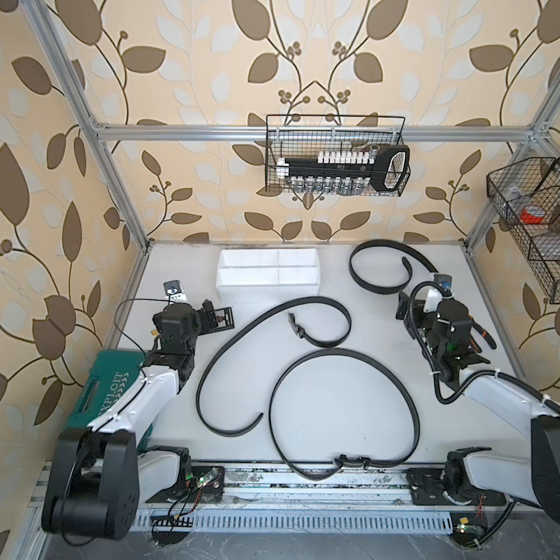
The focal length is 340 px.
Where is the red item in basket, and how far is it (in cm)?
(535, 220), 83.3 cm
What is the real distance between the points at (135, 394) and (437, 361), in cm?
54.9
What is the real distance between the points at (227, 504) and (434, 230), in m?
1.047
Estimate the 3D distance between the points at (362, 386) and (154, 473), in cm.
54.0
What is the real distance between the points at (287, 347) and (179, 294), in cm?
35.9
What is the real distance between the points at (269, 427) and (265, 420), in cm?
3.2
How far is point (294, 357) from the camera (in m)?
0.946
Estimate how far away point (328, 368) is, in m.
0.940
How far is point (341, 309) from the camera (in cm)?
103.4
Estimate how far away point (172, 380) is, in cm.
60.3
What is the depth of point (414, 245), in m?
1.215
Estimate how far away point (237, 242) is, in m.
1.249
